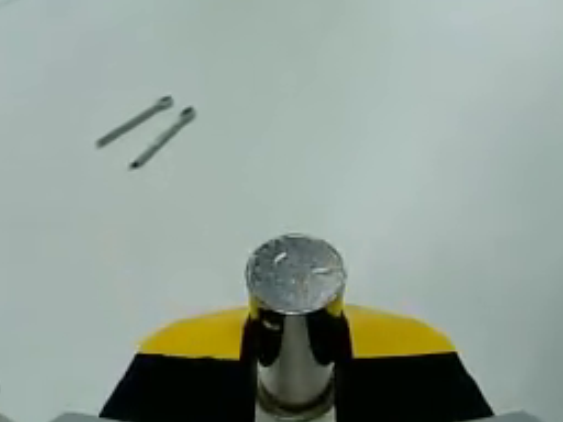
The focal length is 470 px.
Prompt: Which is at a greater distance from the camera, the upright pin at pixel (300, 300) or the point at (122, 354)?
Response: point at (122, 354)

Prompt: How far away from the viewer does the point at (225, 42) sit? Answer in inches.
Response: 12.2

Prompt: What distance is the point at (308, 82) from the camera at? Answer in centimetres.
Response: 27.7

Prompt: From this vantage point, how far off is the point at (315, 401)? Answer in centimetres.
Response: 13.1

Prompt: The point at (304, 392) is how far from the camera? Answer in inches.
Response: 4.8

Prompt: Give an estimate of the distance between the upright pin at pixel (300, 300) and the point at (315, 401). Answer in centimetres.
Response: 5.6

